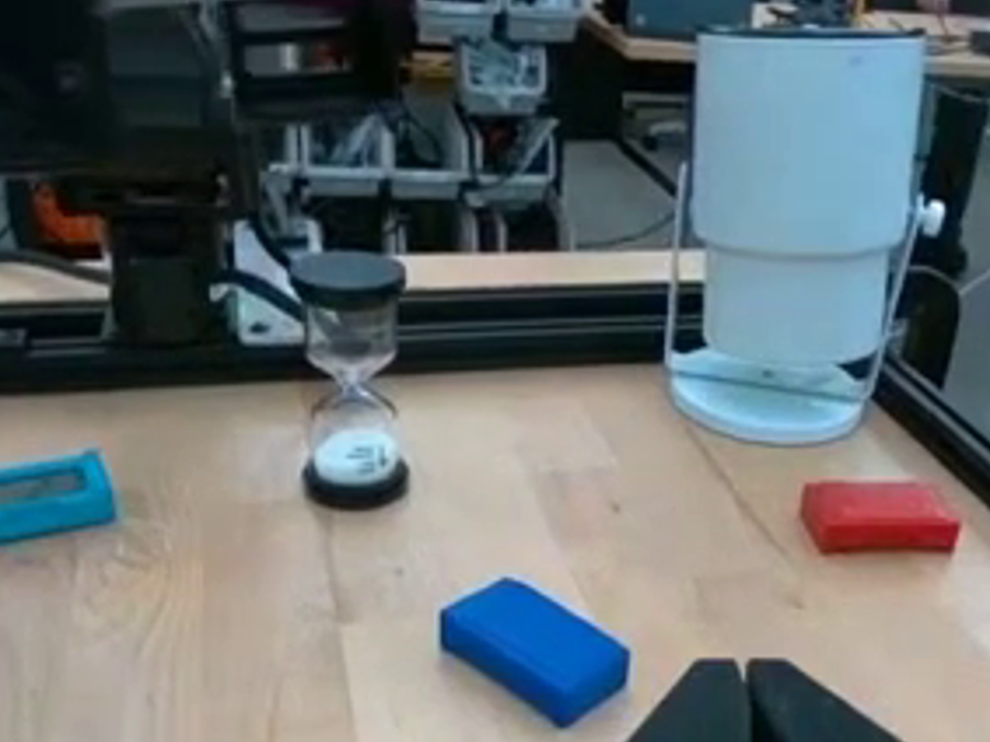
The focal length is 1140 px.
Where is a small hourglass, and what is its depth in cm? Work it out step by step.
Pixel: (348, 281)
Edges: (347, 253), (352, 508)
Size in the image = √((352 − 347)² + (508 − 253)²) = 255 px
Physical size ≈ 10.7 cm
Distance from the camera = focal length × physical size / size in the image = 1140 × 10.7 / 255 = 47.8 cm
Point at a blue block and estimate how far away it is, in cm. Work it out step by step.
Pixel: (508, 631)
Edges: (506, 687), (561, 606)
Size in the image = √((561 − 506)² + (687 − 606)²) = 98 px
Physical size ≈ 3.6 cm
Distance from the camera = focal length × physical size / size in the image = 1140 × 3.6 / 98 = 41.9 cm
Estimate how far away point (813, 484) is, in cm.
50.9
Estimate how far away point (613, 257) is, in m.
0.764
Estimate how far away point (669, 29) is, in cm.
202.6
